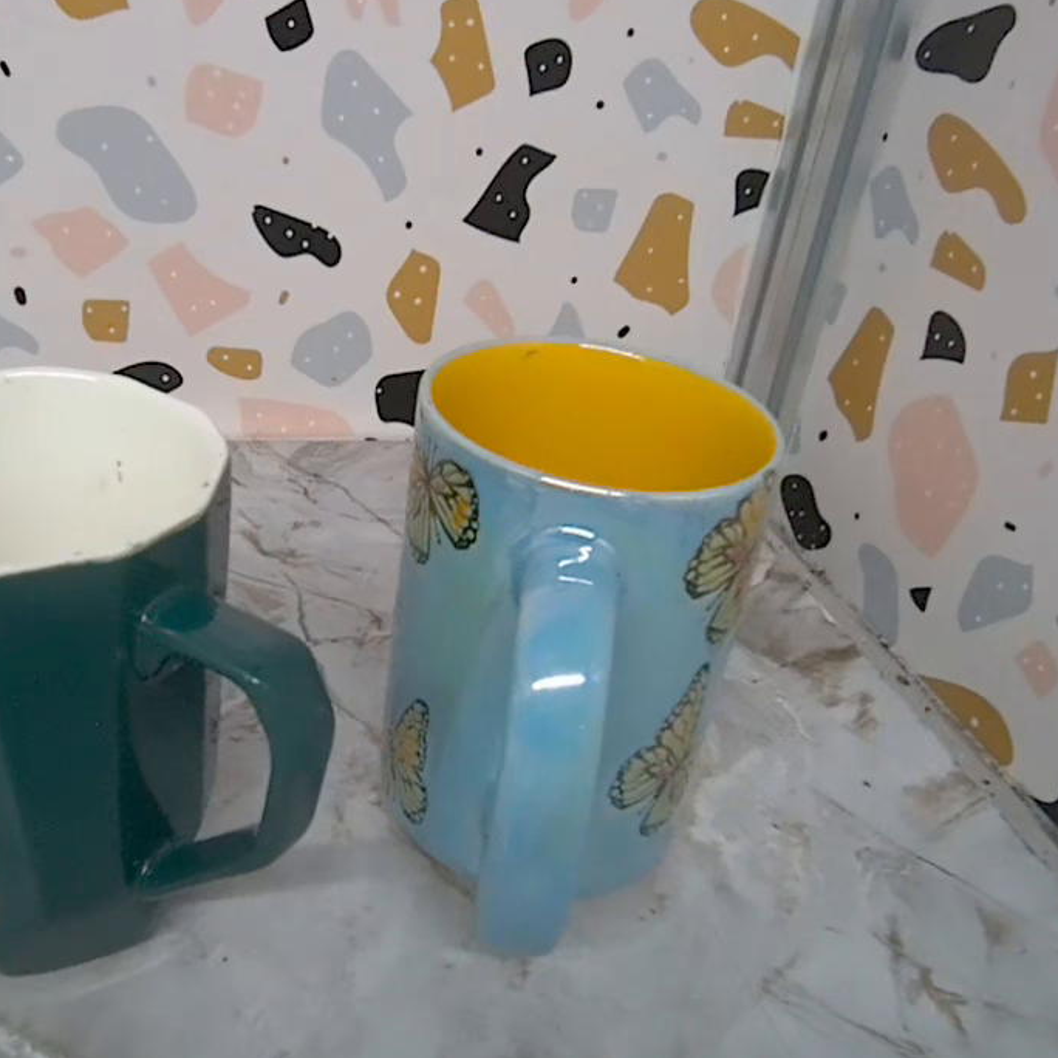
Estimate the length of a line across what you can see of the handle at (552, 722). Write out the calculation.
Physical size ~ 8.2 cm
Edges: (524, 954), (577, 529)
Size in the image = sqrt((577 - 524)**2 + (954 - 529)**2) = 428 px
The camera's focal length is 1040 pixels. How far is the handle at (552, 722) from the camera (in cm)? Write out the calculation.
Depth = focal length * physical size / size in the image = 1040 * 8.2 / 428 = 19.9 cm
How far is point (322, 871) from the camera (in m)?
0.276
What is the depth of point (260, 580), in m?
0.381
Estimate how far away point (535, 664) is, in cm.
19.3
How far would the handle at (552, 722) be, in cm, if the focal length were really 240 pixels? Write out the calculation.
Depth = focal length * physical size / size in the image = 240 * 8.2 / 428 = 4.6 cm
